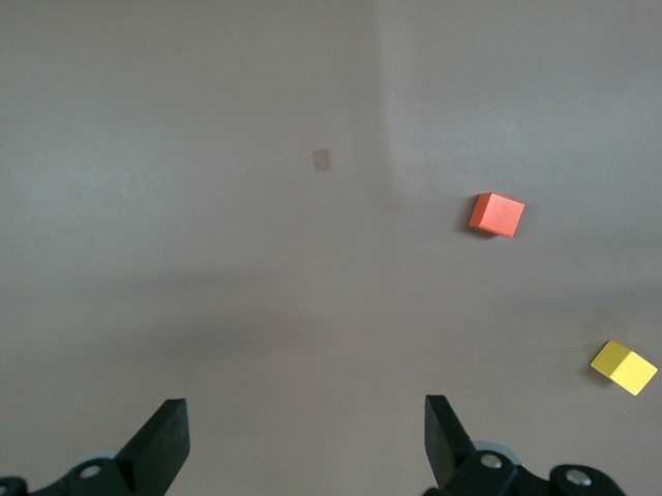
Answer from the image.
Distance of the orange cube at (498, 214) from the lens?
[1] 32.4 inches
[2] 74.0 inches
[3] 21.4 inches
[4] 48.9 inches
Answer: 3
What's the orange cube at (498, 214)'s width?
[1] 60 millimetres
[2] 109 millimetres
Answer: 1
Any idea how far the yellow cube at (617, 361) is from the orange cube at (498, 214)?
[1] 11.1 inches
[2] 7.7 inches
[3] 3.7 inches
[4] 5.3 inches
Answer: 1
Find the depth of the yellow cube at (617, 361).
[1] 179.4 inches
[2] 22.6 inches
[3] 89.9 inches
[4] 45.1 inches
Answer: 2
